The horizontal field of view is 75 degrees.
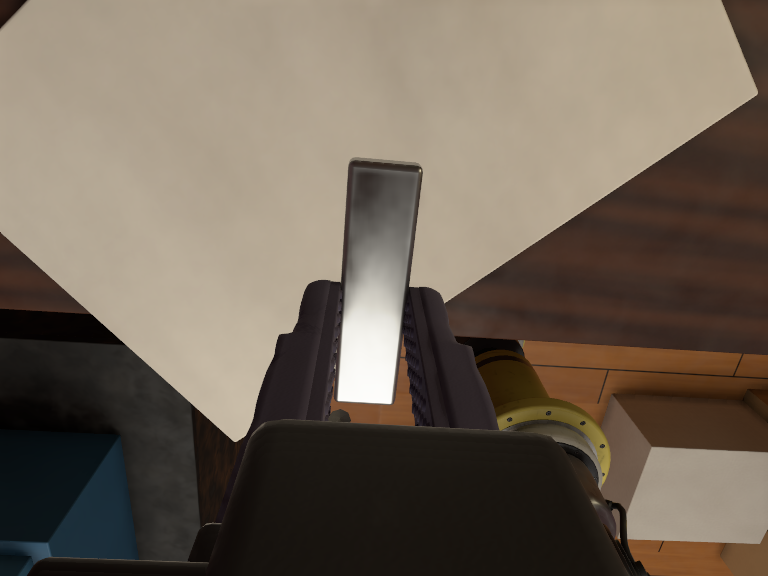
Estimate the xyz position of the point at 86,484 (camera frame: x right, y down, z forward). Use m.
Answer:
(-0.373, 0.246, 0.632)

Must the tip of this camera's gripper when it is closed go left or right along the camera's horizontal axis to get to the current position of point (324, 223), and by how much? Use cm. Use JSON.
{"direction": "left", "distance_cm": 3.2}

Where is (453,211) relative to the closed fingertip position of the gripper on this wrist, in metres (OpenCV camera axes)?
(0.046, -0.052, 0.136)

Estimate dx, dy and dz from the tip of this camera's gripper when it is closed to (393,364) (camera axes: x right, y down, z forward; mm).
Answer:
(7, 20, 3)

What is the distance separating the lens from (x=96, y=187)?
0.292 meters

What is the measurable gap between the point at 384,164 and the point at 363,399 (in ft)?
0.268

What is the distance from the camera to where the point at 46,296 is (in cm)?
33.0

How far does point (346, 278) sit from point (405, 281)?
0.019m

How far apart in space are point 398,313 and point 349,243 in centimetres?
2.9

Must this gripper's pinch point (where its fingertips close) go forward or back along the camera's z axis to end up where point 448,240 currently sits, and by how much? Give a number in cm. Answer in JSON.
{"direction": "forward", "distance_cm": 14.3}

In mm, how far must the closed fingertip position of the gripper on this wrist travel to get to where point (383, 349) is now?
15

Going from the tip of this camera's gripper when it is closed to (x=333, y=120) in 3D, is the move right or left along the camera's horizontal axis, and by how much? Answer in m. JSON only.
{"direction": "left", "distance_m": 0.024}

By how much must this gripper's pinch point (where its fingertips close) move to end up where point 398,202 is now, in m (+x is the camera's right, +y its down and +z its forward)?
(0.008, -0.032, -0.019)

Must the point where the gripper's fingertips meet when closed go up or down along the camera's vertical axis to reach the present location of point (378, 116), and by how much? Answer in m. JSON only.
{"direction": "up", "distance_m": 0.102}

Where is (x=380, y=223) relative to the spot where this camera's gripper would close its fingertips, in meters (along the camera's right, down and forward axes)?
(0.003, -0.026, -0.017)

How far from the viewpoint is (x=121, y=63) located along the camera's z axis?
0.266 m

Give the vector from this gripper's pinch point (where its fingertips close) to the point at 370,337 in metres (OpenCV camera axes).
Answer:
(-0.001, 0.010, -0.001)

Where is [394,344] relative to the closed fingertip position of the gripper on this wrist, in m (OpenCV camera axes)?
(0.007, 0.013, 0.000)

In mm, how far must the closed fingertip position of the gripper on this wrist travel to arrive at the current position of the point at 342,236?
146

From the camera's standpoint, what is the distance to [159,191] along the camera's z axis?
29.4cm
